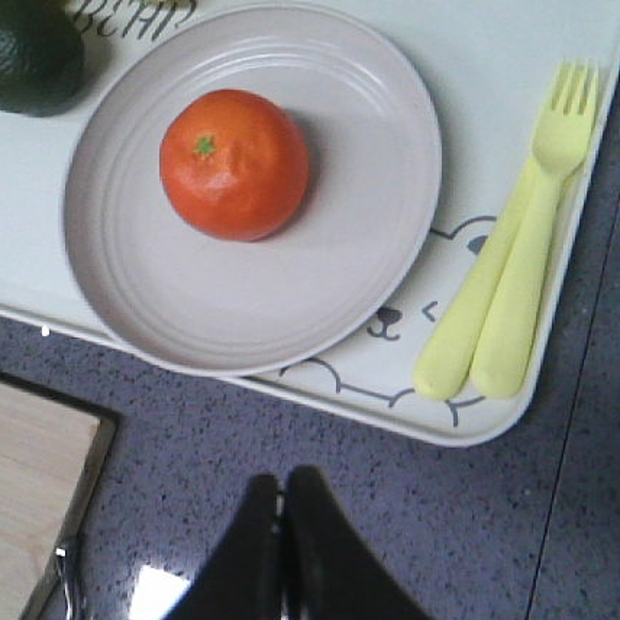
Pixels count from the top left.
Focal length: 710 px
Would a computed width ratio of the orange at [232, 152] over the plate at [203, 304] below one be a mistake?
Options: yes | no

no

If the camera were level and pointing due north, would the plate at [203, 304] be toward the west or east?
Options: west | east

west

